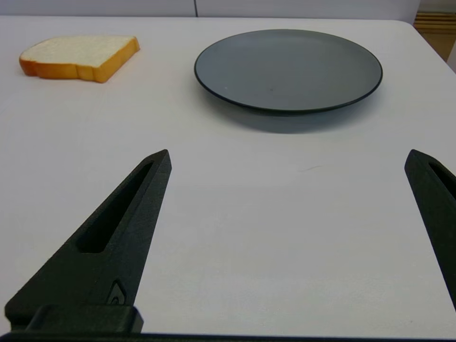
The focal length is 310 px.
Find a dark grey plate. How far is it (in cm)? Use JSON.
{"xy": [287, 69], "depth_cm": 42.1}
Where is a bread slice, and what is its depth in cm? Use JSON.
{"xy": [80, 57], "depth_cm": 44.0}
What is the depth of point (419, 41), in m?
0.51
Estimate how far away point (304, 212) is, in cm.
26.9
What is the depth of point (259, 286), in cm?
22.4
